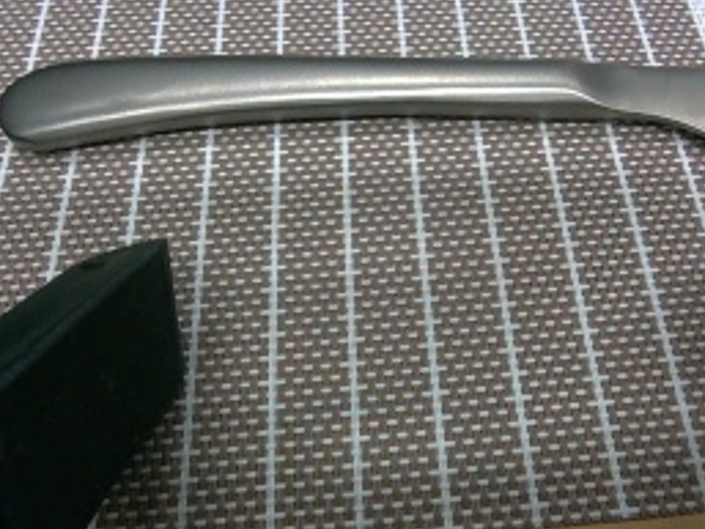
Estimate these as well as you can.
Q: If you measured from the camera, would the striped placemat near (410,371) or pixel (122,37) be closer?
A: The striped placemat near (410,371)
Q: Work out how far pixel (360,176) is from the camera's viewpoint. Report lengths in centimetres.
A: 11.0 centimetres
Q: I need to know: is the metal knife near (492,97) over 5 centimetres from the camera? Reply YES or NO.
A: YES
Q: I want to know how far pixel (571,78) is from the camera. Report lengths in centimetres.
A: 10.8 centimetres
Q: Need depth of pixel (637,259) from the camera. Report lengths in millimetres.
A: 99 millimetres
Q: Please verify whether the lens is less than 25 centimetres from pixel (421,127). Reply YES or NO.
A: YES
